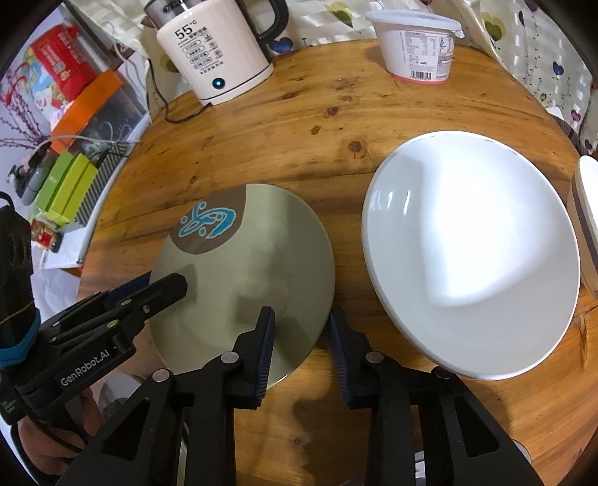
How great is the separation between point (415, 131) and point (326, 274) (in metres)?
0.155

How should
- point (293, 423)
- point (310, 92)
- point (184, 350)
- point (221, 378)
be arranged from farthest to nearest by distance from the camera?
1. point (310, 92)
2. point (184, 350)
3. point (293, 423)
4. point (221, 378)

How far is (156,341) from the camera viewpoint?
0.453ft

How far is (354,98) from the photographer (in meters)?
0.205

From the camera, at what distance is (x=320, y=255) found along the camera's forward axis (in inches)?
5.04

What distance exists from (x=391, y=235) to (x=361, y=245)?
60 millimetres

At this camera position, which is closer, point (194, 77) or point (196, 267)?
point (196, 267)

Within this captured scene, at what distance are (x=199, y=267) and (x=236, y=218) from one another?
0.046 metres

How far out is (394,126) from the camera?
0.173m

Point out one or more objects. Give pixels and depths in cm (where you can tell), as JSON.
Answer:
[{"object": "blue squiggle", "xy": [207, 224], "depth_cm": 16.8}, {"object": "larger white plate", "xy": [471, 258]}, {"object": "white lidded tub", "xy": [417, 45]}, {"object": "white electric kettle", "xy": [213, 49]}]

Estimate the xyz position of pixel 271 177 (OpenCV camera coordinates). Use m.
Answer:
(-0.023, -0.066, 0.190)

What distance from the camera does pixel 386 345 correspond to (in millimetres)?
116

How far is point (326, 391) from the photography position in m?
0.116

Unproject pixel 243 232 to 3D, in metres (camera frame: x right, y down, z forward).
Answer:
(-0.039, -0.015, 0.159)

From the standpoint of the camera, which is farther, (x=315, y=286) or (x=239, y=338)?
(x=315, y=286)

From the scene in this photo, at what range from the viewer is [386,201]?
85 millimetres

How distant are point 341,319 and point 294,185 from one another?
0.376ft

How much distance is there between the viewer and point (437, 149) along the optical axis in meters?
0.084
